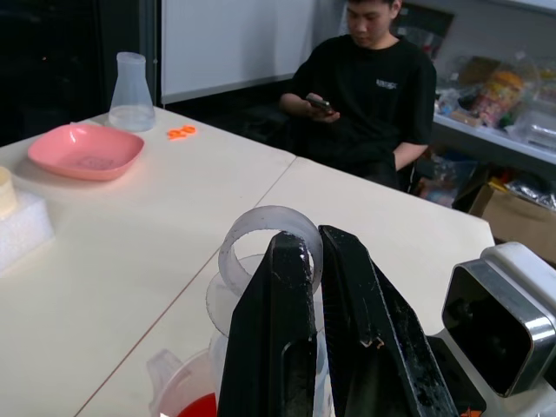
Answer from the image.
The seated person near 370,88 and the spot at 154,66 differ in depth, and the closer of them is the spot at 154,66.
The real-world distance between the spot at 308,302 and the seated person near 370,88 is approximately 46.4 inches.
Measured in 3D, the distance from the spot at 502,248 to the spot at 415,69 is 44.0 inches.
